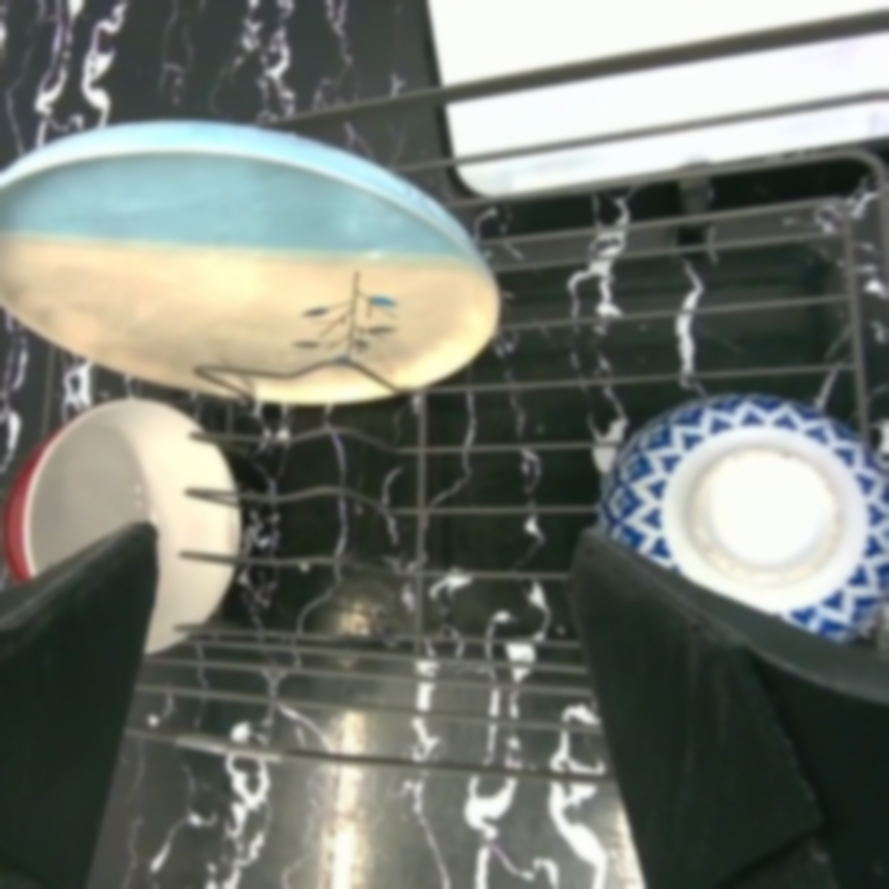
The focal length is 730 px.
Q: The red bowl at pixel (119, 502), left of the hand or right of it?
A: Left.
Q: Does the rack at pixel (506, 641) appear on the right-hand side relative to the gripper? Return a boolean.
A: True
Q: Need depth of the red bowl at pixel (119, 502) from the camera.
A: 35.0 centimeters.
